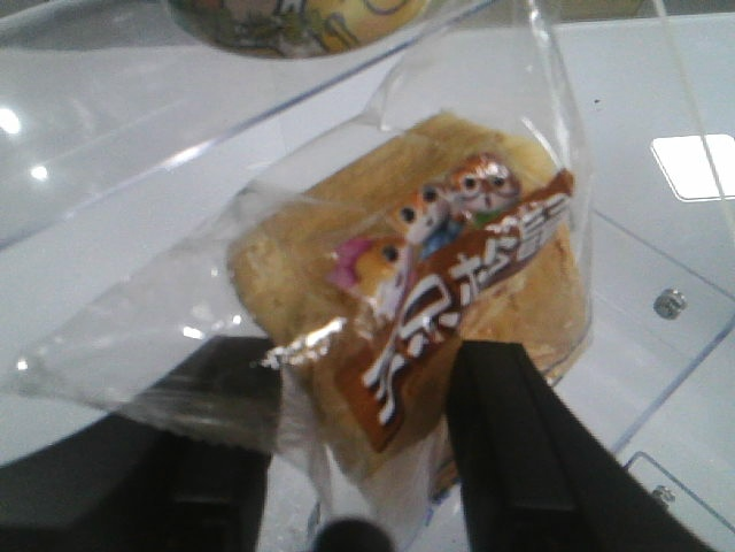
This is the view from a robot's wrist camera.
Question: Camera distance of the spot at pixel (407, 327)? (in inches) A rough figure will do. Tell me briefly.
Answer: Maybe 4 inches.

Question: Camera distance of the spot at pixel (57, 192)? (in inches) A rough figure will do. Tell me briefly.
Answer: Maybe 15 inches.

Question: Camera distance of the spot at pixel (465, 207)? (in inches) A rough figure will do. Tell me briefly.
Answer: Maybe 5 inches.

Question: Camera distance of the spot at pixel (46, 223)? (in inches) A rough figure will do. Tell me briefly.
Answer: Maybe 14 inches.

Question: Camera distance of the spot at pixel (565, 175)? (in inches) A rough figure will do. Tell me briefly.
Answer: Maybe 5 inches.

Question: Camera distance of the spot at pixel (588, 446)? (in inches) A rough figure will do. Tell me briefly.
Answer: Maybe 3 inches.

Question: How far off is the spot at pixel (415, 294) from whoever took this picture? (in inches) A rough figure will do. Answer in a sentence.
Answer: The depth is 4 inches.

